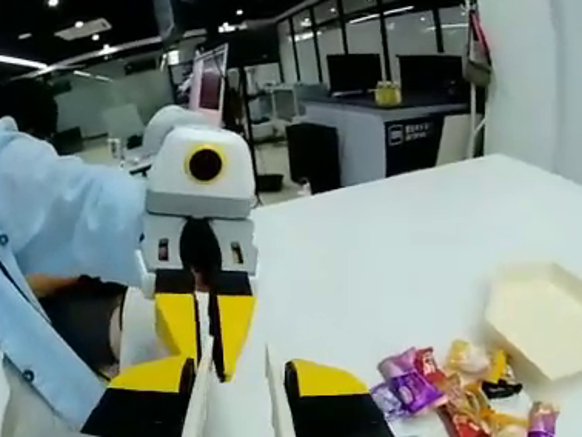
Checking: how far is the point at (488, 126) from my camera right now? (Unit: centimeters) I'd estimate 223.6 centimeters.
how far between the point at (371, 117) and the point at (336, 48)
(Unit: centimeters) Close to 323.5 centimeters.
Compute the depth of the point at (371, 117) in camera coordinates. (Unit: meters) Approximately 2.188 meters.
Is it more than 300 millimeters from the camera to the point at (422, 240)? yes
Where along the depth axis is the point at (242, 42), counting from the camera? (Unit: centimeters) About 241.8 centimeters from the camera.
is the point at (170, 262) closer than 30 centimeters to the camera yes
